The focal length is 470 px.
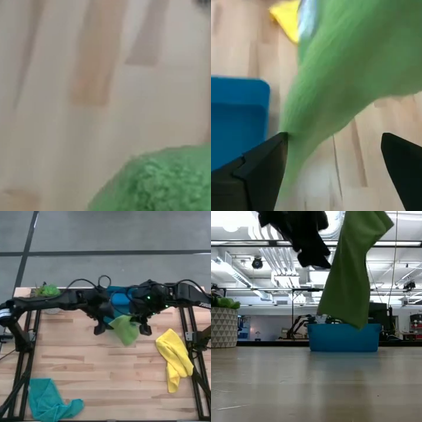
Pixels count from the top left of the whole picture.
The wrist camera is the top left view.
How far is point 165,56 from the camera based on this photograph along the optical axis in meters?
0.478

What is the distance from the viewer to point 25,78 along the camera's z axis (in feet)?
1.625

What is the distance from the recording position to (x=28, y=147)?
462 millimetres

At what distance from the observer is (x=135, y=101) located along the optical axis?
1.519 feet

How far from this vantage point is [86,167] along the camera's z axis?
44.3cm

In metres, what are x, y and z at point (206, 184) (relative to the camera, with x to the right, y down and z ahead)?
(0.019, 0.015, 0.088)

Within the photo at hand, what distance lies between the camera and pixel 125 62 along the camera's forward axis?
0.483m

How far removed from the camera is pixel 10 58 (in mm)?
508

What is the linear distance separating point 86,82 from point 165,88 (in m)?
0.079

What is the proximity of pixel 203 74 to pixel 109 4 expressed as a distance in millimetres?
130

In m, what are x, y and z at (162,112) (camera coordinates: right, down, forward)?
(0.056, 0.007, 0.453)

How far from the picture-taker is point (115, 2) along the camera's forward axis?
517 millimetres

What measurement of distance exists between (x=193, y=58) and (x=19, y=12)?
7.63 inches

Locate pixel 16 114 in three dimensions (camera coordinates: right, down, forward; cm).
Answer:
(-8.3, 0.9, 47.9)

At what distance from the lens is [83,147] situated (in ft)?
1.484
